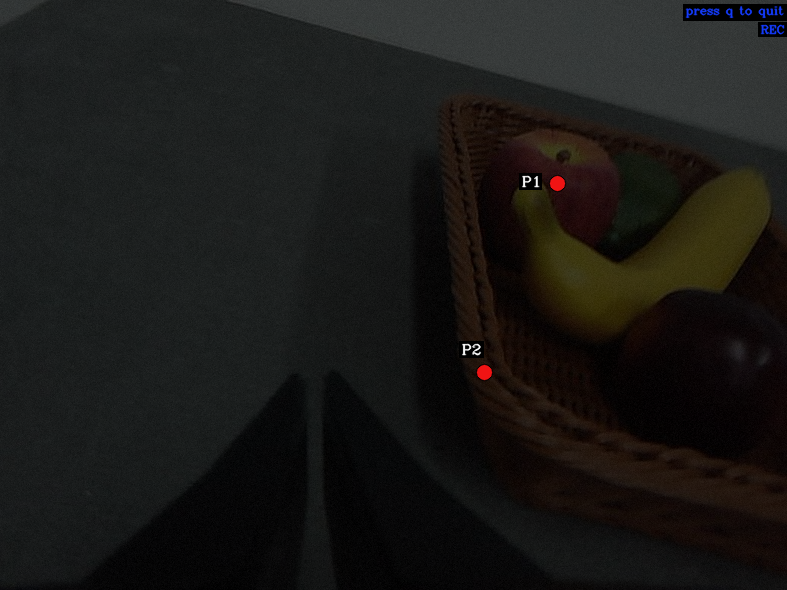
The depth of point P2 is 0.224m.
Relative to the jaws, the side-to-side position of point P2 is 0.054m to the right.
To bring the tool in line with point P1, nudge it right.
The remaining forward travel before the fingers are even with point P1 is 0.218m.
